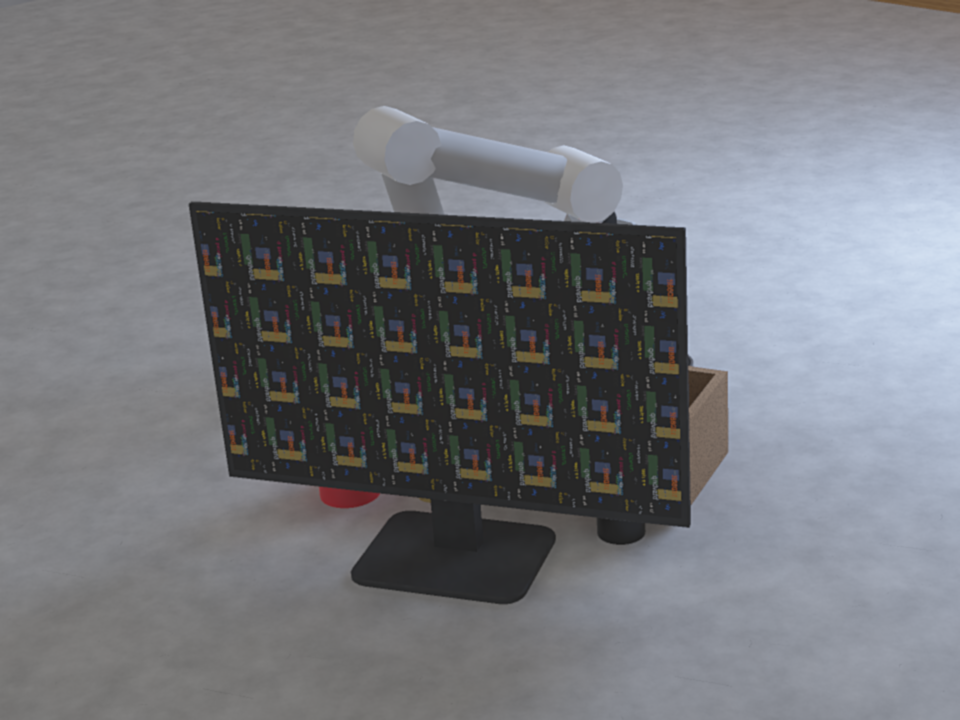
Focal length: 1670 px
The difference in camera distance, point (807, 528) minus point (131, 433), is -0.36 m.
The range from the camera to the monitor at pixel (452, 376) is 1.91 m.
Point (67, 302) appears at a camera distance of 2.88 m.
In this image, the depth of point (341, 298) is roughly 1.92 m.
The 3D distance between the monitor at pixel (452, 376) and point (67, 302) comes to 1.18 m.
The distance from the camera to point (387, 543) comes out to 2.05 m.
